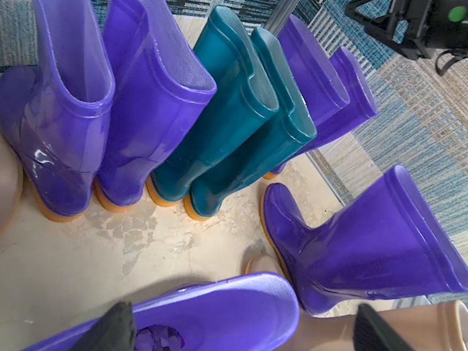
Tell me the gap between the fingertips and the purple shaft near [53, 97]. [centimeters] 18.7
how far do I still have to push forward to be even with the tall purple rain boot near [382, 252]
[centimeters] 21.2
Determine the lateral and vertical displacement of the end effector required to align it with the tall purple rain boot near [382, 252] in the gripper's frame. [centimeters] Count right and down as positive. [18.2, 17.6]
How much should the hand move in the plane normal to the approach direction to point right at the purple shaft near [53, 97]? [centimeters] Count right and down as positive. [-13.3, -4.0]
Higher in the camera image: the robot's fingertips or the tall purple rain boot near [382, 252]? the tall purple rain boot near [382, 252]
